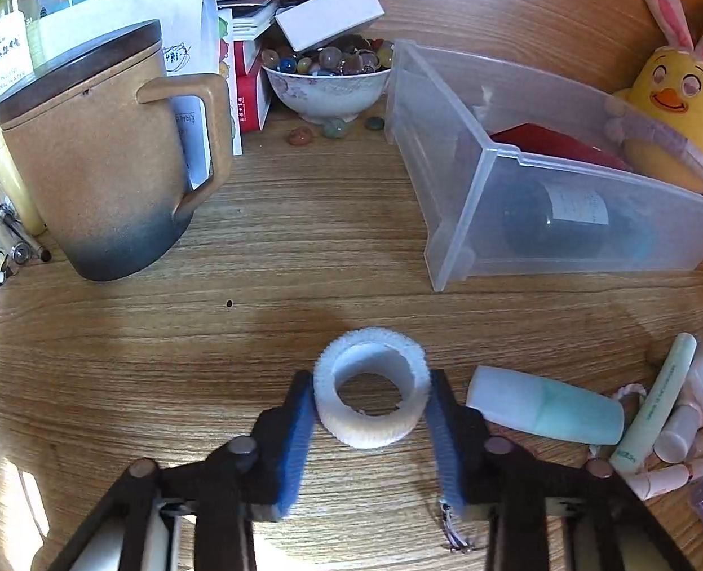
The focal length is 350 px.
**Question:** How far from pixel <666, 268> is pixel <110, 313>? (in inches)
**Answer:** They're about 14.3 in apart.

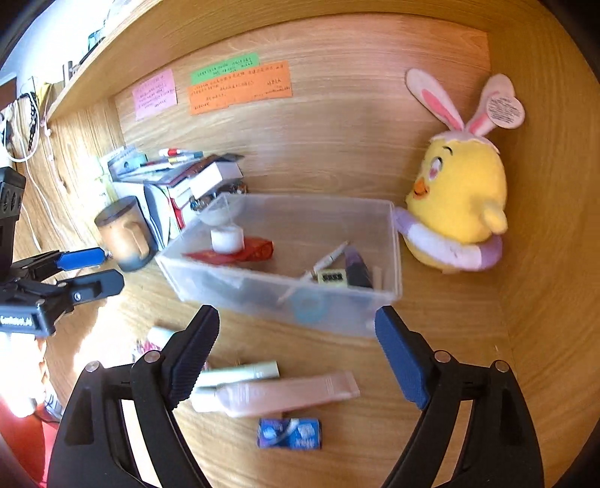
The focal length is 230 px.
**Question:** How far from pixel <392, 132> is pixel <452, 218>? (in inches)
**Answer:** They're about 7.0 in apart.

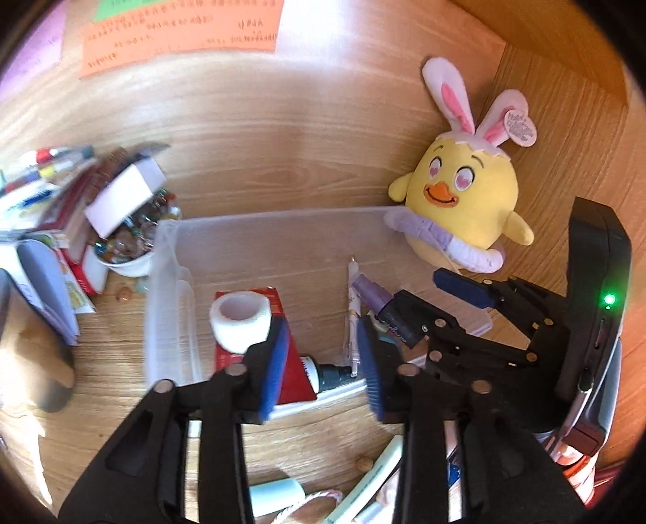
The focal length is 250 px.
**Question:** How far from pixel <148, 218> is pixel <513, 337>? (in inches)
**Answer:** They're about 18.3 in apart.

